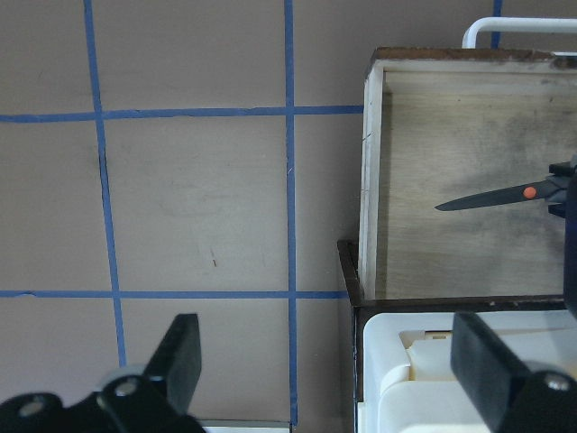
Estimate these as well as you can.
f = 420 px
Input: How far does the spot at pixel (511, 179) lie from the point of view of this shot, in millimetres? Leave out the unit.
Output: 400
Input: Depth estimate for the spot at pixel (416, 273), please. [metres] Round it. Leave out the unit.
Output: 0.41
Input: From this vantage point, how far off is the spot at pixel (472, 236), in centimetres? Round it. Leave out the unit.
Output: 41
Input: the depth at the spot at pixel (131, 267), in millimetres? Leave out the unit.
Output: 562
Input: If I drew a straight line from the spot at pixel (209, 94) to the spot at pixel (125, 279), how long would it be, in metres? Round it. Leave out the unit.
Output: 0.27
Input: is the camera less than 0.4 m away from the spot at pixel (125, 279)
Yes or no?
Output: no
